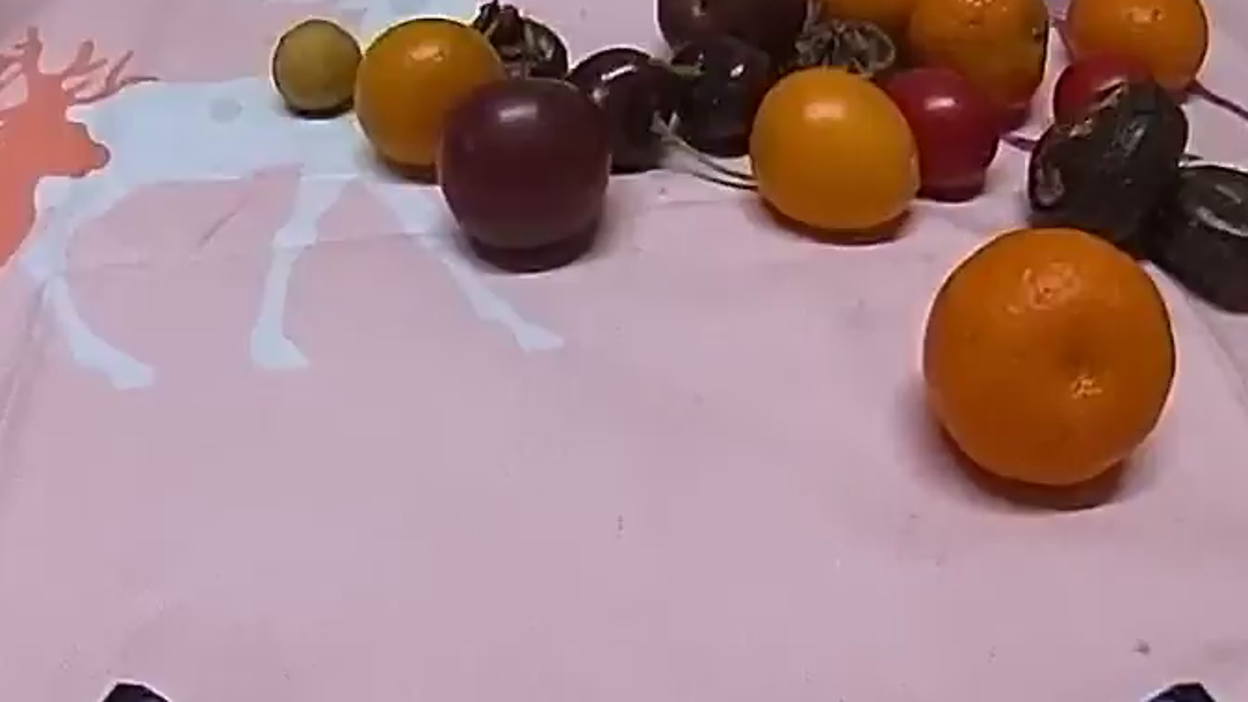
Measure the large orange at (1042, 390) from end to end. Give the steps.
Real size ≈ 4.4 cm
Opposite edges: (1027, 484), (1069, 229)
Apparent size = √((1069 - 1027)² + (484 - 229)²) = 258 px
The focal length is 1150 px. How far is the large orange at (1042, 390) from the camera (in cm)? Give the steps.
Depth = focal length × real size / apparent size = 1150 × 4.4 / 258 = 19.6 cm
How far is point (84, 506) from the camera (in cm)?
19.3
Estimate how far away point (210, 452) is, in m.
0.204
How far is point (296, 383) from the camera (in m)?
0.218
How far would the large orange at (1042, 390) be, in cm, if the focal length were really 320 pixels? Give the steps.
Depth = focal length × real size / apparent size = 320 × 4.4 / 258 = 5.5 cm
